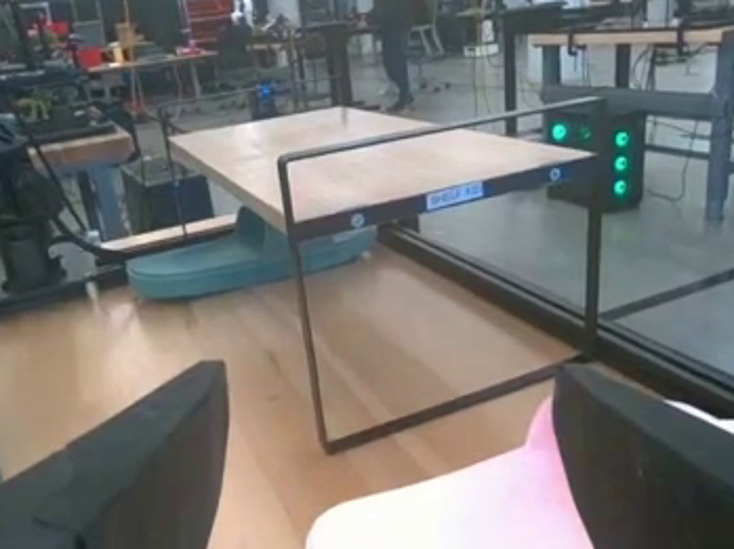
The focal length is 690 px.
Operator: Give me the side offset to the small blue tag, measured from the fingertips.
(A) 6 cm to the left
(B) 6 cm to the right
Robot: B
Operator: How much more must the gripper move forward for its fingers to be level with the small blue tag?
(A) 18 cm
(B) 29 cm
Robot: B
